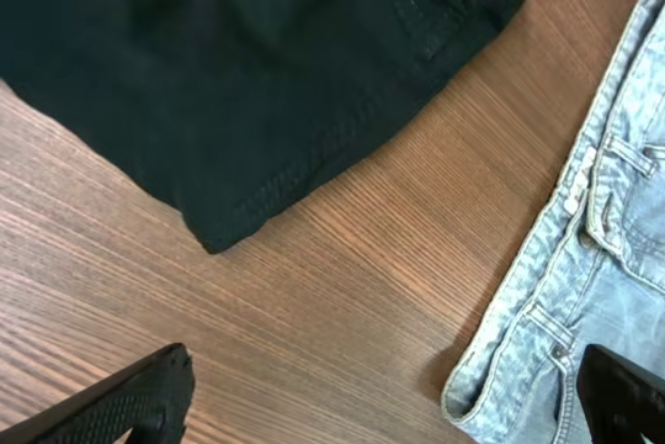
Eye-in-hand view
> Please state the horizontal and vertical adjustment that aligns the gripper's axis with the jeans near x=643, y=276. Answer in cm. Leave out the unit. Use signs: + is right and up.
[20, -10]
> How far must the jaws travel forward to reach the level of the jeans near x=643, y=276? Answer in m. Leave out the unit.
0.19
